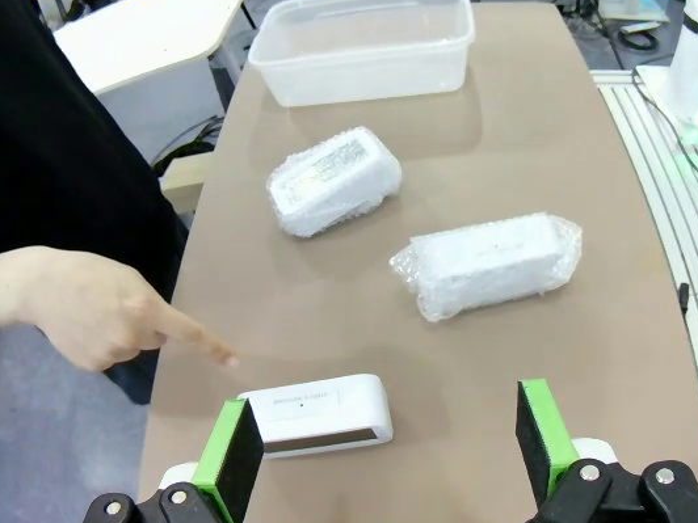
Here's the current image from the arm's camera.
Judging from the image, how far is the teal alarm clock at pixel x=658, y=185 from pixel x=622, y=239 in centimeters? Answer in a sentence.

I can't spot any teal alarm clock.

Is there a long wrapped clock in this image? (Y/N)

Y

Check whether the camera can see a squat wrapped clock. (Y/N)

Y

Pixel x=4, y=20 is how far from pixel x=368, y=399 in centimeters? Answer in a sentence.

It comes to 55.1 cm.

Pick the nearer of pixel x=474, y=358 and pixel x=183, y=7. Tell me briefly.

Pixel x=474, y=358, I think.

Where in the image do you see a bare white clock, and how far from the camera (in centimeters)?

x=315, y=413, 38.7 cm

